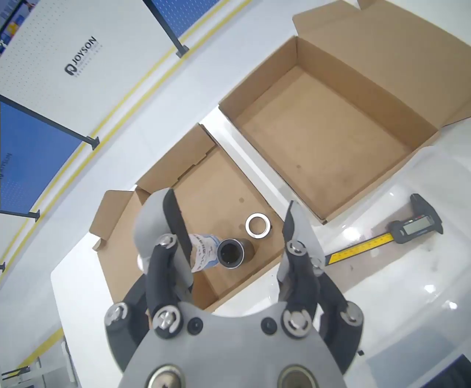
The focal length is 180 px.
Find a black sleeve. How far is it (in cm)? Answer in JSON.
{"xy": [232, 253], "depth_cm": 30.2}
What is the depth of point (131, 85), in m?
1.888
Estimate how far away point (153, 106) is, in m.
1.804
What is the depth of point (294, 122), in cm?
37.0
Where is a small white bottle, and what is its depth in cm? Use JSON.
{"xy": [202, 251], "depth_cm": 28.2}
